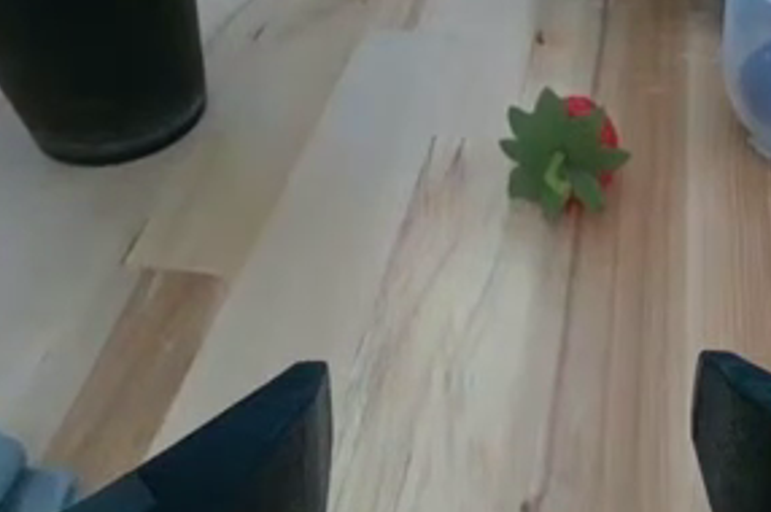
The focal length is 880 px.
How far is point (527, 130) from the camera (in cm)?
26.6
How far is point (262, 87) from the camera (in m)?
0.34
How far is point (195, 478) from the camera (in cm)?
7.3
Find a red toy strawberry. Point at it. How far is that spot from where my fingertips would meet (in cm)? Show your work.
Where the fingertips would meet: at (507, 397), depth ≈ 11.0 cm
Red toy strawberry: at (564, 152), depth ≈ 26.3 cm
Ahead = object depth − fingertip depth = 26.3 − 11.0 = 15.3 cm
Right of the fingertips ≈ 3.1 cm
Down from the fingertips ≈ -4.7 cm
Total distance = √(ahead² + right² + down²) = √(15.3² + 3.1² + (-4.7)²) = 16.3 cm
